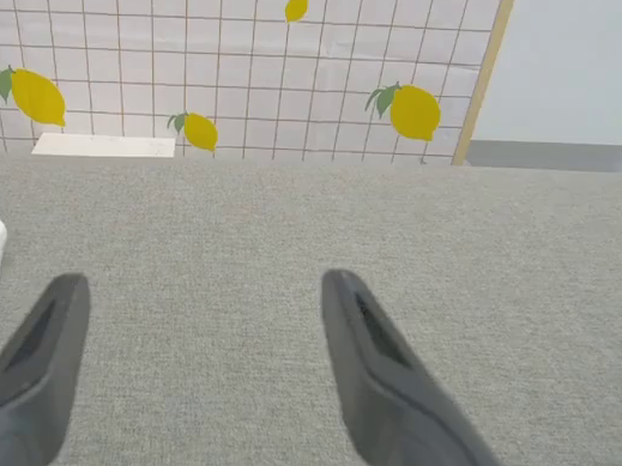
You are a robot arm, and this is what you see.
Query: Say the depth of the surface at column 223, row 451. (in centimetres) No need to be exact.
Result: 22
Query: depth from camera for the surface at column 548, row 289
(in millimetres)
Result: 338
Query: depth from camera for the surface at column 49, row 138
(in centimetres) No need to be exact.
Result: 88
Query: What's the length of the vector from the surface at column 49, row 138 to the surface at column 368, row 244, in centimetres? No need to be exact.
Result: 71
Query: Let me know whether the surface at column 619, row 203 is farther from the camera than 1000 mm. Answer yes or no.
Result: no
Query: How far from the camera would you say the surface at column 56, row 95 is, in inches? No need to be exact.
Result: 34
